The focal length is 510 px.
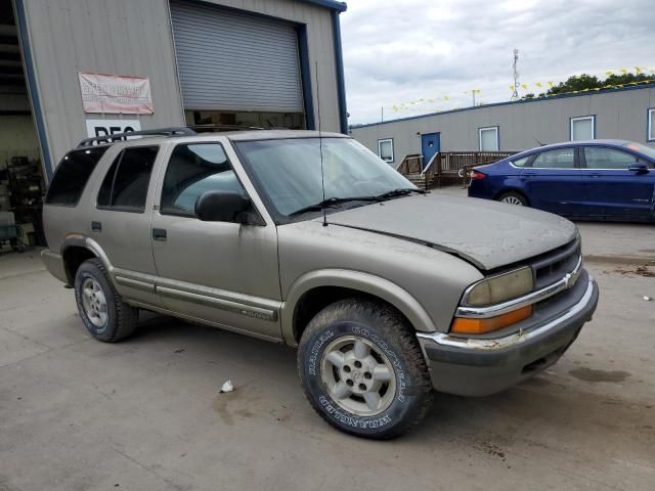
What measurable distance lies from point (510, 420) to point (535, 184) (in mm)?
7511

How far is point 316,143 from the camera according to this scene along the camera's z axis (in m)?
4.01

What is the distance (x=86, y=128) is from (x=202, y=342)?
18.2 ft

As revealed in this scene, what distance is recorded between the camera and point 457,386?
2.55 meters

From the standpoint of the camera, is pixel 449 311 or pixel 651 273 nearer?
pixel 449 311

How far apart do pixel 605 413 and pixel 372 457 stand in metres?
1.45

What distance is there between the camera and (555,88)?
4344 centimetres

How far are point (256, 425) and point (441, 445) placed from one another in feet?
3.68

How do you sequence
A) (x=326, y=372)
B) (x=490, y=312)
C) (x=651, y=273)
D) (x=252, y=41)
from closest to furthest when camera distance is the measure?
(x=490, y=312)
(x=326, y=372)
(x=651, y=273)
(x=252, y=41)

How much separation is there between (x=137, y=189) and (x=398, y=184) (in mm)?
2113

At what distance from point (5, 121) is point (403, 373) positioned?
16.2m

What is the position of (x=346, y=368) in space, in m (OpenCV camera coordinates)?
(0.11, 0.70, 2.92)

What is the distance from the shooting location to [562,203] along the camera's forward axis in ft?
31.0

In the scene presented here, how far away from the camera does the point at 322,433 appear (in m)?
3.04

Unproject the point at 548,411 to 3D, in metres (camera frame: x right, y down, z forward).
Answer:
(1.34, 1.01, 3.13)

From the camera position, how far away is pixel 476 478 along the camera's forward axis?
8.35 feet

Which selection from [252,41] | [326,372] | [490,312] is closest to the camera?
[490,312]

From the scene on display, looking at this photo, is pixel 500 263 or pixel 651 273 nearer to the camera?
pixel 500 263

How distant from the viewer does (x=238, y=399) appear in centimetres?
352

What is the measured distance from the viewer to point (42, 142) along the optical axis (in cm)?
801

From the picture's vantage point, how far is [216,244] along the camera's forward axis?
3465 millimetres

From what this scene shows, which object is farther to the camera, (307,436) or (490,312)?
(307,436)

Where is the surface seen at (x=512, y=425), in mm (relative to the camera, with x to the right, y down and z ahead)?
(1084, 1054, 3014)
